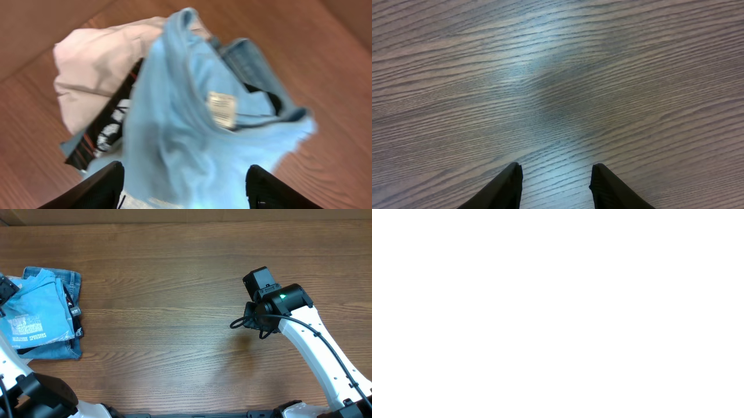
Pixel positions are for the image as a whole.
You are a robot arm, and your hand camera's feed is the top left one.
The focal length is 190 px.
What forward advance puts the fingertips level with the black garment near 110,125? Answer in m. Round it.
0.12 m.
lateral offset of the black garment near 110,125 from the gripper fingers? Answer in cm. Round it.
9 cm left.
